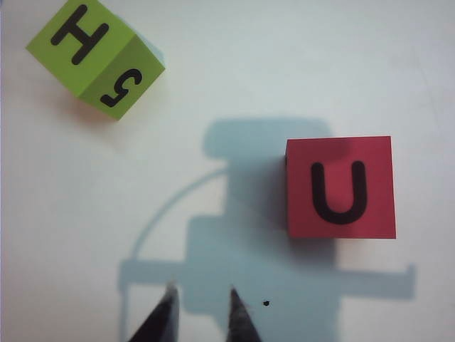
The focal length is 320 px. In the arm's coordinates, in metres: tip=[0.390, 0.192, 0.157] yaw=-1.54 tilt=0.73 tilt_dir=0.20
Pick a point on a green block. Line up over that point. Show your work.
Green block: pixel (95, 55)
Where the gripper would land: (245, 258)
Gap right in the picture ~ -0.084 m
Gap up in the picture ~ 0.118 m
Picture right, in the arm's axes = (cos(yaw), sin(yaw)) = (cos(-1.54), sin(-1.54)) = (0.031, -1.000)
Picture up, in the arm's axes = (-sin(yaw), cos(yaw)) = (1.000, 0.031)
Move = gap right * picture right + gap up * picture up = -0.084 * (0.031, -1.000) + 0.118 * (1.000, 0.031) = (0.115, 0.088) m
New position = tip + move = (0.390, 0.192) + (0.115, 0.088) = (0.505, 0.280) m
Distance to move = sqrt(0.115**2 + 0.088**2) = 0.145 m
Lined up before moving (within 0.02 m)? 0.145 >= 0.02, so no
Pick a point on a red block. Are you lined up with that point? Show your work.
Red block: pixel (340, 178)
Where the gripper would land: (245, 258)
Gap right in the picture ~ 0.052 m
Gap up in the picture ~ 0.045 m
Picture right, in the arm's axes = (cos(yaw), sin(yaw)) = (cos(-1.54), sin(-1.54)) = (0.031, -1.000)
Picture up, in the arm's axes = (-sin(yaw), cos(yaw)) = (1.000, 0.031)
Move = gap right * picture right + gap up * picture up = 0.052 * (0.031, -1.000) + 0.045 * (1.000, 0.031) = (0.047, -0.051) m
New position = tip + move = (0.390, 0.192) + (0.047, -0.051) = (0.437, 0.141) m
Distance to move = sqrt(0.047**2 + (-0.051)**2) = 0.069 m
Lined up (within 0.02 m)? 0.069 >= 0.02, so no
